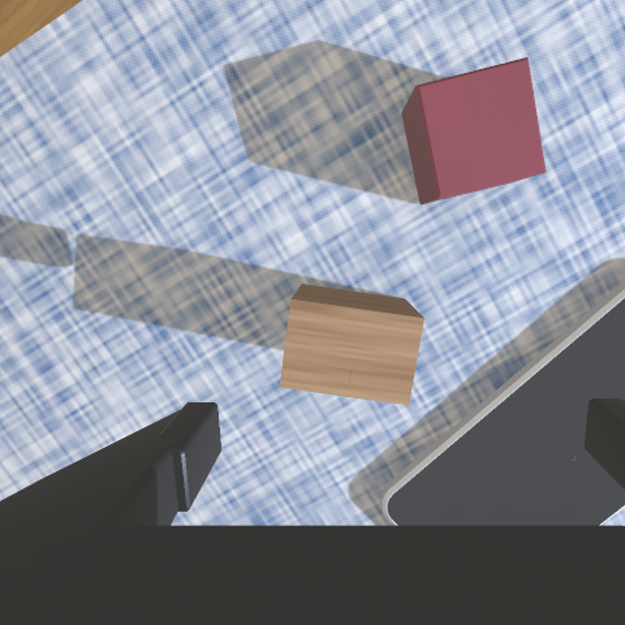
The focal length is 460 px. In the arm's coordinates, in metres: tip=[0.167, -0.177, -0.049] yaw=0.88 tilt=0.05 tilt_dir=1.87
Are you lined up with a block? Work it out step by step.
Block: pixel (352, 344)
Going straight down, the gripper lands at: (383, 375)
Error right in the image ~ -0.010 m
Error up in the image ~ 0.010 m
Image right, in the arm's axes = (cos(yaw), sin(yaw)) = (cos(0.88), sin(0.88)) = (0.637, 0.771)
Image up, in the arm's axes = (-sin(yaw), cos(yaw)) = (-0.771, 0.637)
Move = error right * image right + error up * image up = -0.010 * (0.637, 0.771) + 0.010 * (-0.771, 0.637) = (-0.014, -0.001) m
Target = tip + move = (0.167, -0.177) + (-0.014, -0.001) = (0.153, -0.178) m
Length of the move = sqrt((-0.014)**2 + (-0.001)**2) = 0.014 m
Lined up (within 0.02 m)? 0.014 < 0.02, so yes
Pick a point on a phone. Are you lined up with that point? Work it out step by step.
Phone: pixel (547, 404)
Going straight down, the gripper lands at: (383, 375)
Error right in the image ~ 0.067 m
Error up in the image ~ -0.023 m
Image right, in the arm's axes = (cos(yaw), sin(yaw)) = (cos(0.88), sin(0.88)) = (0.637, 0.771)
Image up, in the arm's axes = (-sin(yaw), cos(yaw)) = (-0.771, 0.637)
Move = error right * image right + error up * image up = 0.067 * (0.637, 0.771) + (-0.023) * (-0.771, 0.637) = (0.060, 0.037) m
Target = tip + move = (0.167, -0.177) + (0.060, 0.037) = (0.227, -0.140) m
Length of the move = sqrt(0.060**2 + 0.037**2) = 0.070 m
Lined up (within 0.02 m)? 0.070 >= 0.02, so no
